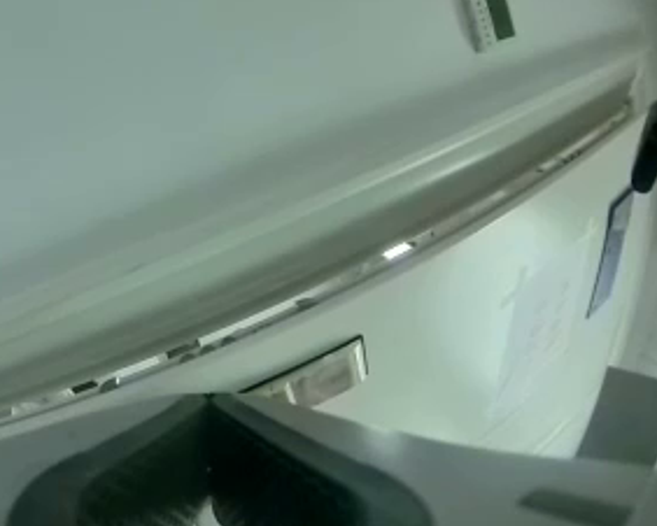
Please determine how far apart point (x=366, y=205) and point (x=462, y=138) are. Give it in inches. 6 in
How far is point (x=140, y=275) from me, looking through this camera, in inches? 12 in
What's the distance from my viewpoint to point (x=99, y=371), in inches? 12 in
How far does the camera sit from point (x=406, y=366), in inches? 21 in
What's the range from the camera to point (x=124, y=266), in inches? 12 in
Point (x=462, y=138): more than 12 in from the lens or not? yes
